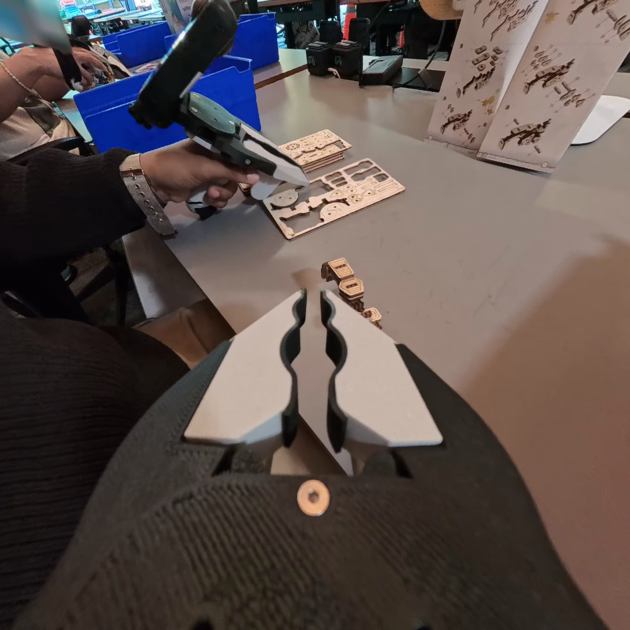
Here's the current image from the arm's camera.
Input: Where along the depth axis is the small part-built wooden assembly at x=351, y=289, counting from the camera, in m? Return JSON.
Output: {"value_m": 0.202}
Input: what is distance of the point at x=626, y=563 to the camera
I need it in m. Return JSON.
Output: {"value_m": 0.126}
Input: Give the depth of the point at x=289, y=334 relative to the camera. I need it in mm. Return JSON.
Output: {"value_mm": 99}
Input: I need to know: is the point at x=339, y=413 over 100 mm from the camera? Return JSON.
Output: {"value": false}
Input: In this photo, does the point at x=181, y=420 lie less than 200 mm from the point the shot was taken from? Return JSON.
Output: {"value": true}
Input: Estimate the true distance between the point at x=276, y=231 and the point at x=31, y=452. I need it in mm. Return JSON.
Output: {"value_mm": 275}
